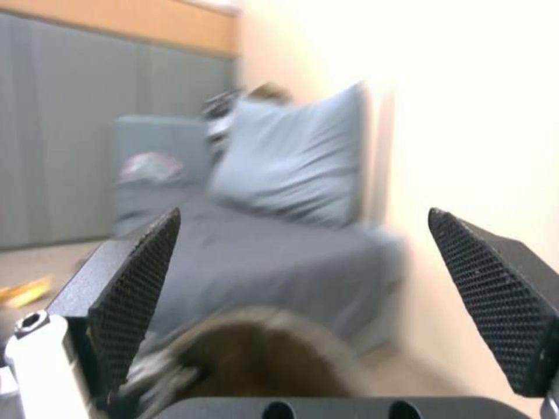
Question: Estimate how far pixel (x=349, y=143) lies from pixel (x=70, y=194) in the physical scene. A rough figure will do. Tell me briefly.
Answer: Straight-line distance, pixel (x=70, y=194) to pixel (x=349, y=143): 59 inches.

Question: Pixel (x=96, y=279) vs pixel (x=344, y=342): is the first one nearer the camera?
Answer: yes

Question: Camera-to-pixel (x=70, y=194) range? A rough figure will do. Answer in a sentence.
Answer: The estimated depth of pixel (x=70, y=194) from the camera is 61 inches.

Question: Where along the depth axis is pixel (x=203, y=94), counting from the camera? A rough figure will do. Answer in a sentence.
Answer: In this image, the depth of pixel (x=203, y=94) is roughly 73 inches.

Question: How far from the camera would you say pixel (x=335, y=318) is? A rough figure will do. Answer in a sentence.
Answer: The depth of pixel (x=335, y=318) is 29 inches.

